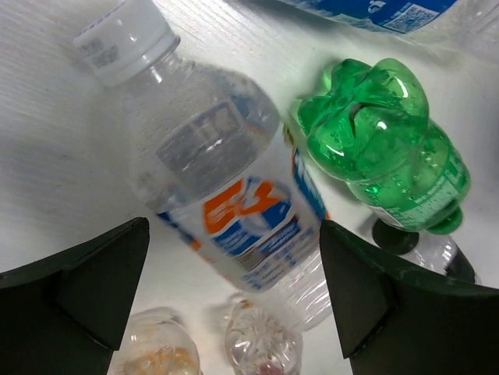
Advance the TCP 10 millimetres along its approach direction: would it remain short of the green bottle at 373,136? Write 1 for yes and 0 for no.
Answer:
1
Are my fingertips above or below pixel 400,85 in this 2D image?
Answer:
below
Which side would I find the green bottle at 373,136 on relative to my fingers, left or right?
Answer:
right
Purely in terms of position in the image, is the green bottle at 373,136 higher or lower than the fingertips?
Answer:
higher
